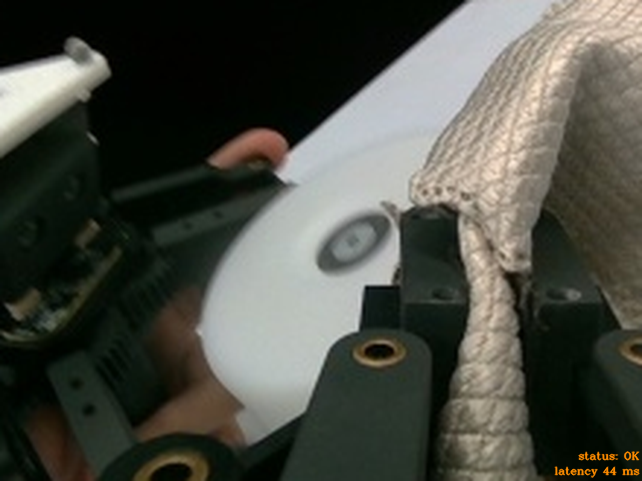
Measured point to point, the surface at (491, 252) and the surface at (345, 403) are 1.3 in apart.
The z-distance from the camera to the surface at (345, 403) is 2.5 in.
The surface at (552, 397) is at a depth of 3.0 in.
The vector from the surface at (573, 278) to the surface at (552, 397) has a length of 0.6 in.
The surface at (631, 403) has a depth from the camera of 2.3 in.
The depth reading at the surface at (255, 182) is 8.8 in.
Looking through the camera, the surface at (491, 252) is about 3.3 in away.
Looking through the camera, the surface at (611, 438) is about 2.5 in away.
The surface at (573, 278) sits 3.0 in from the camera.
